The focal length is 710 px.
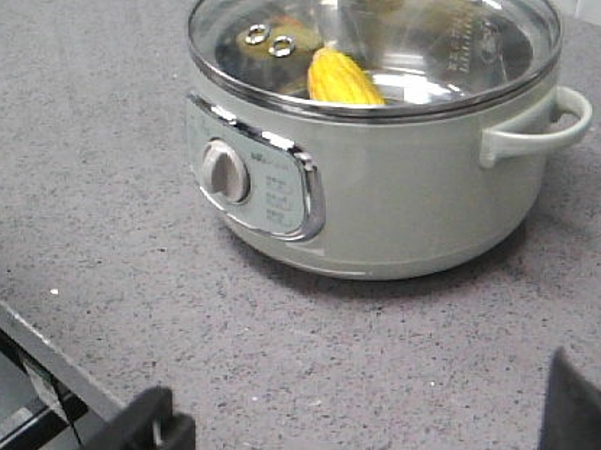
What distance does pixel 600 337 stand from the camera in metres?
0.424

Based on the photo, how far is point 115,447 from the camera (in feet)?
0.303

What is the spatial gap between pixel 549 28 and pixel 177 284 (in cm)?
29.0

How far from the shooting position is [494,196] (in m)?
0.422

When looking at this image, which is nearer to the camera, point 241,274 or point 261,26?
point 241,274

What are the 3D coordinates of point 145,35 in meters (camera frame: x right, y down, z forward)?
(-0.163, -0.200, 0.774)

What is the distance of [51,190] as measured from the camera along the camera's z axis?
56.6 cm

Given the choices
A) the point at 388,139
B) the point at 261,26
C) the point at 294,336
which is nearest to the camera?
the point at 388,139

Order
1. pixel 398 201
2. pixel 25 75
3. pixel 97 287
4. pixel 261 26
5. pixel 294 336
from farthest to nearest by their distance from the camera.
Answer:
pixel 25 75, pixel 261 26, pixel 97 287, pixel 294 336, pixel 398 201

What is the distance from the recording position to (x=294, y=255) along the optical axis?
44.1cm

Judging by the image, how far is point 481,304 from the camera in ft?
1.476

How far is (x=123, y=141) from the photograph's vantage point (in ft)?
2.027

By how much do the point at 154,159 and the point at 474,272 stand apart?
279 millimetres

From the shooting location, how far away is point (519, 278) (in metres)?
0.467

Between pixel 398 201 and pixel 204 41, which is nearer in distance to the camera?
pixel 398 201

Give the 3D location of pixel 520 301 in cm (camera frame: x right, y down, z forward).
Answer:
(14.2, 4.9, 45.0)

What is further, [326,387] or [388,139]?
[326,387]

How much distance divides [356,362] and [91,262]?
201mm

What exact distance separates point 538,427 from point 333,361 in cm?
12.0

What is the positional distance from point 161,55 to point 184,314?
367mm

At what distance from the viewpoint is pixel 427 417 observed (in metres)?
0.387

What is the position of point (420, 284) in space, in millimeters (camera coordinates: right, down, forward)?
(80, 39, 467)

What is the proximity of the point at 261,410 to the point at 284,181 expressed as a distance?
0.128 meters
